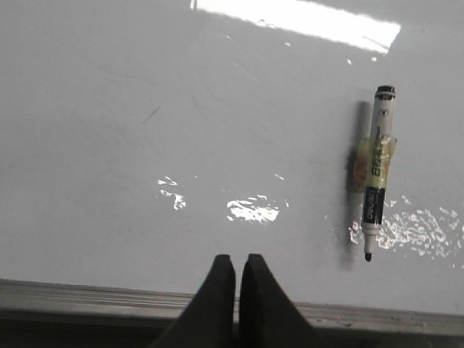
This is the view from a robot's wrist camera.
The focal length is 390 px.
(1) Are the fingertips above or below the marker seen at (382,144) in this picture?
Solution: In the picture, the fingertips are below the marker seen at (382,144).
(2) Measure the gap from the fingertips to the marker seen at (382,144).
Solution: Around 0.219 meters to the marker seen at (382,144).
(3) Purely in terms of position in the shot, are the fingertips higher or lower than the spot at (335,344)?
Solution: In the shot, the fingertips appear higher than the spot at (335,344).
